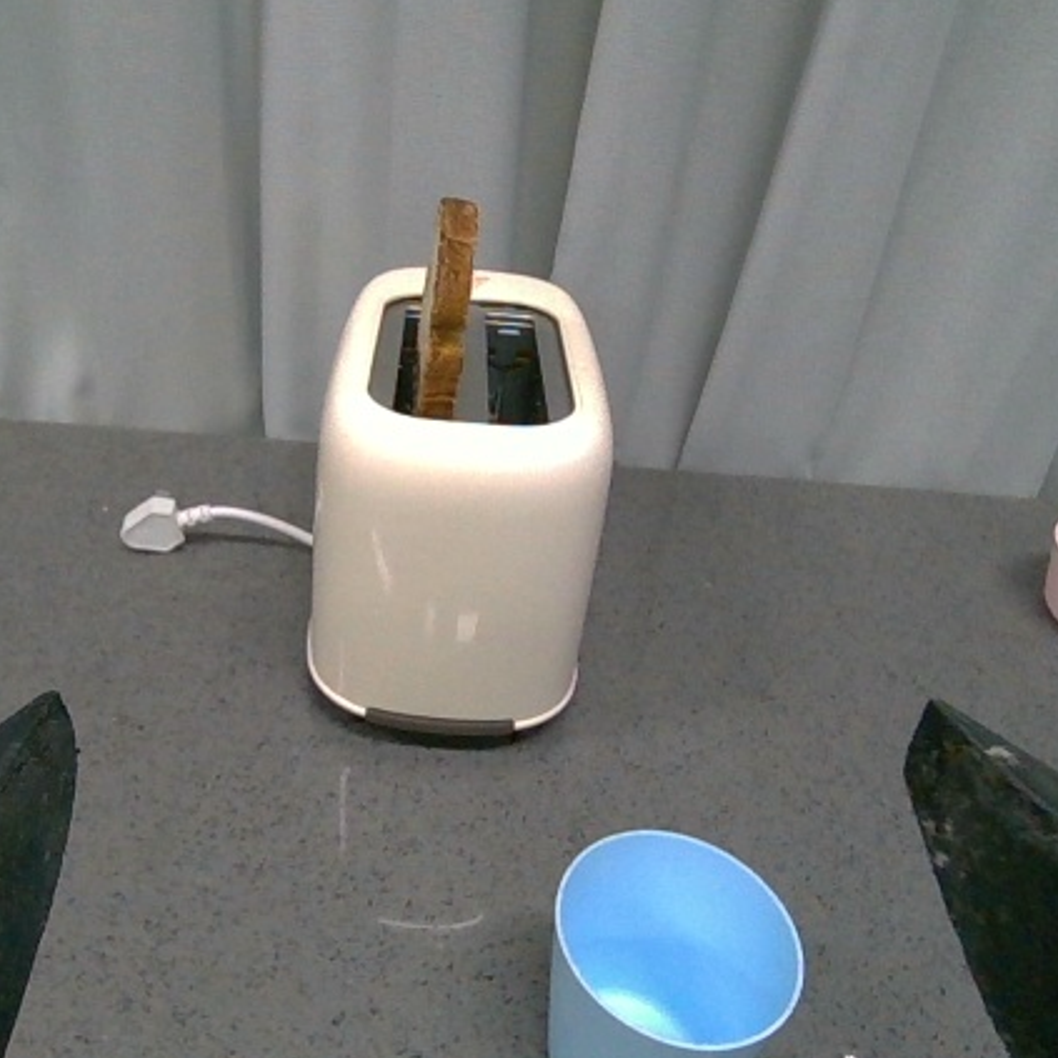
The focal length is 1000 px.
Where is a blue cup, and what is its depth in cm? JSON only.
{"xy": [679, 954], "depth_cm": 35.7}
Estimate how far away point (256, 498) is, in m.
0.667
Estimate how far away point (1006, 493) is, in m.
0.720
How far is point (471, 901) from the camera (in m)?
0.414
